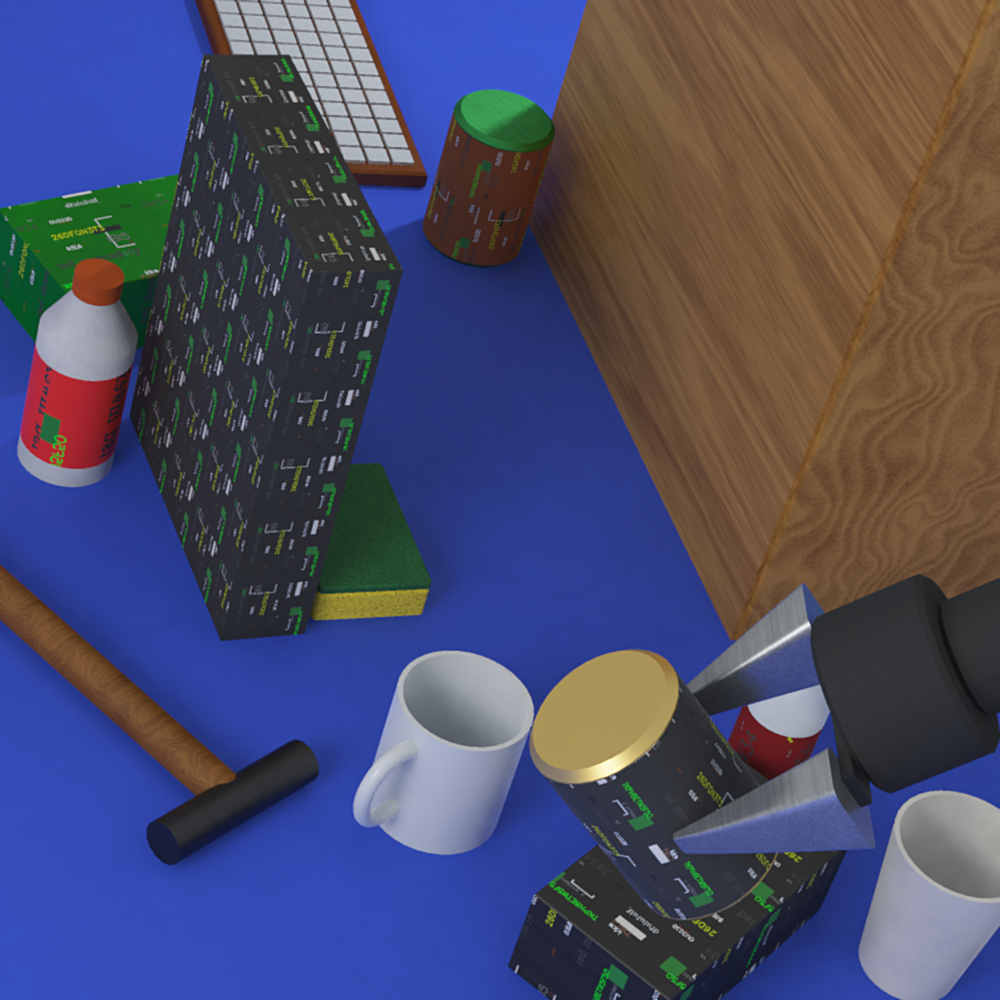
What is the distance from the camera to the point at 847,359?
1.74 m

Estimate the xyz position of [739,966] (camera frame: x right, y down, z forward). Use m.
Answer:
(0.134, 0.260, 1.639)

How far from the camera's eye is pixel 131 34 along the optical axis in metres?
2.25

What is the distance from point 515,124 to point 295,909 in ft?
2.23

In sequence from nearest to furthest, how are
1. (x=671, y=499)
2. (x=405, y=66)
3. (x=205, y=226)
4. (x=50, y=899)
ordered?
(x=50, y=899)
(x=205, y=226)
(x=671, y=499)
(x=405, y=66)

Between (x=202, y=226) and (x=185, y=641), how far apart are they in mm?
248

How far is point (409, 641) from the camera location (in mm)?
1811

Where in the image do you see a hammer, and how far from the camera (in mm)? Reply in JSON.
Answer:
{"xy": [160, 735], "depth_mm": 1668}

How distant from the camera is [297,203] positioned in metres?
1.64

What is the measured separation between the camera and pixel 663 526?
6.414 feet

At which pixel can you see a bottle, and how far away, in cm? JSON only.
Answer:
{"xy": [79, 380], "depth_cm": 178.8}

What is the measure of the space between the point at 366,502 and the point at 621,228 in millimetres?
307

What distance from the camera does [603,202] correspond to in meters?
2.06

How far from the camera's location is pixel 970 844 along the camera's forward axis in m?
1.69

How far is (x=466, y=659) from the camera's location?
1687 mm

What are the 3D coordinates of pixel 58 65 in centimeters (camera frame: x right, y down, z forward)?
(-33.0, -32.4, 219.5)

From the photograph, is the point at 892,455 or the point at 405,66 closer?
the point at 892,455

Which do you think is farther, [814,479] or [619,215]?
[619,215]

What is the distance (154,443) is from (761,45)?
45.6 cm
